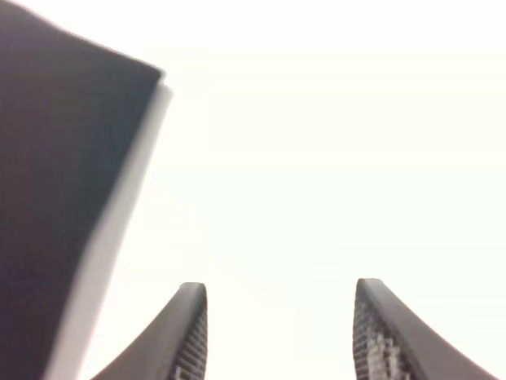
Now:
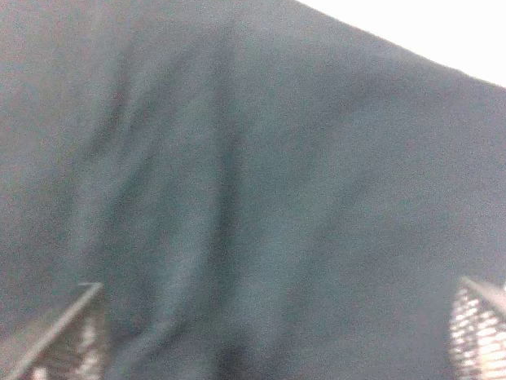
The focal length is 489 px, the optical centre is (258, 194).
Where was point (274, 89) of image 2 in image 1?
out of view
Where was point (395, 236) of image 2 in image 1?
out of view
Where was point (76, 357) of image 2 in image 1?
on the gripper
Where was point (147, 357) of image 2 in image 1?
out of view
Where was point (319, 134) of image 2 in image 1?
out of view
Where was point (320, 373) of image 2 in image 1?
out of view
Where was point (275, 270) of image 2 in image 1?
out of view
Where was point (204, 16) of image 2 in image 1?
out of view
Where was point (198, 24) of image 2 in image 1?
out of view
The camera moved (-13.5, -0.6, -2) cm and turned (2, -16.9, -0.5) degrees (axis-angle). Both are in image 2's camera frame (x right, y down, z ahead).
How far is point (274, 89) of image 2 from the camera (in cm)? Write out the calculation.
In image 1: out of view, so can't triangulate
Depth ~ 20.3 cm
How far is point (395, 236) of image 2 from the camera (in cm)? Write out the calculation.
In image 1: out of view, so can't triangulate
Depth ~ 20.3 cm
